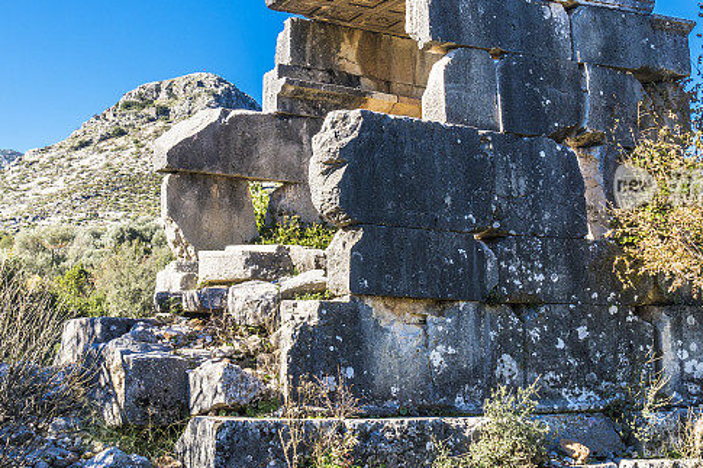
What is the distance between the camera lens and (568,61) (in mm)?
7469

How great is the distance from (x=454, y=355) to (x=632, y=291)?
1.78 m

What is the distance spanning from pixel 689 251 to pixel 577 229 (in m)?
0.86

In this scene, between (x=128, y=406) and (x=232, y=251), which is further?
(x=232, y=251)

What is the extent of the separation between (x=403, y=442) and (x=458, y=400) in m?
0.72

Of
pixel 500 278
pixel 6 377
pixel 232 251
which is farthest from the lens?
pixel 232 251

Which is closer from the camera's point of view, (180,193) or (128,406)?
(128,406)

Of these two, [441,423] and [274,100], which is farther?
[274,100]

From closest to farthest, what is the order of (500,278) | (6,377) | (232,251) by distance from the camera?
(6,377), (500,278), (232,251)

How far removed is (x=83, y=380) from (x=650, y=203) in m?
4.56

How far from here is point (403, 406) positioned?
6.34 m

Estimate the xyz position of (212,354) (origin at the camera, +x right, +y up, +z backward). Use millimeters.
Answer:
(-1053, -908, -6871)

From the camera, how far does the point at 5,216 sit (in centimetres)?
3213

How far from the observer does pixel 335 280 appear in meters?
6.34

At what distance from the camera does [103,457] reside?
5.78 meters

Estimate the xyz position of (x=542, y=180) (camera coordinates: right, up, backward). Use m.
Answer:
(1.52, 0.43, -7.12)

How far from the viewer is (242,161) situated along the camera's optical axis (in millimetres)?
9477

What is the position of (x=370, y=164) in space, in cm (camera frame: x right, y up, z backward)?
(13, 49, -635)

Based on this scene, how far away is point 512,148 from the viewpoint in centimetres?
705

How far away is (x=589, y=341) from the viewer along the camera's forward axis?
7106mm

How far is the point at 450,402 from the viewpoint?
21.3 feet

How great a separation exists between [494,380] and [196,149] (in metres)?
4.14

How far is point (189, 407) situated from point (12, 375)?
1.29 m
